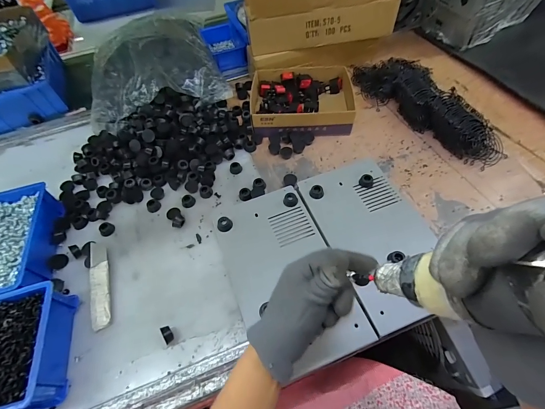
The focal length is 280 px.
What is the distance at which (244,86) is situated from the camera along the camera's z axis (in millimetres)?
666

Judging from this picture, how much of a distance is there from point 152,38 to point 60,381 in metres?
0.643

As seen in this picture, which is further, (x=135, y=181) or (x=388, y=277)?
(x=135, y=181)

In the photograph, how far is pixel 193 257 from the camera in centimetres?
45.4

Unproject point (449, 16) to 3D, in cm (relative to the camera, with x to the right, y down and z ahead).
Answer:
(42.2, -44.8, 66.4)

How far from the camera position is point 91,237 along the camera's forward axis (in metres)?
0.478

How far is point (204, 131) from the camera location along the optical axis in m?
0.560

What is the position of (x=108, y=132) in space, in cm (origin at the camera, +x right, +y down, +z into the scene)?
(-34.9, -15.3, 59.1)

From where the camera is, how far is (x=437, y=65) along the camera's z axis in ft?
2.186

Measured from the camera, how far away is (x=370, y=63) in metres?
0.698

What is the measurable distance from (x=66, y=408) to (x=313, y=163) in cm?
52.0

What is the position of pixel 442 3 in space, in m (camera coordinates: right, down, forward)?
(0.402, -0.475, 0.659)

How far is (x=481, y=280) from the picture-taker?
0.449ft

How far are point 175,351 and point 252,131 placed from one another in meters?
0.412

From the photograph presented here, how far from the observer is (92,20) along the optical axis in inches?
37.50

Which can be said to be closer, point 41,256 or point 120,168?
point 41,256

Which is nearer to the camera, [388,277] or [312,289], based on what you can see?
[388,277]

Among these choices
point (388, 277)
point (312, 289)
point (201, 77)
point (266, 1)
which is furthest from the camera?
point (201, 77)

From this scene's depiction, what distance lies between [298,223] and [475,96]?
501mm

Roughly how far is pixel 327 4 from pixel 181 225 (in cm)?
52.0

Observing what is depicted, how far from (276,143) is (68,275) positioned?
1.410 ft

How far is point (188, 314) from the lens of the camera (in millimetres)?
409

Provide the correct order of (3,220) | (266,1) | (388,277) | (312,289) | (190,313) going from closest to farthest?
(388,277) < (312,289) < (190,313) < (3,220) < (266,1)
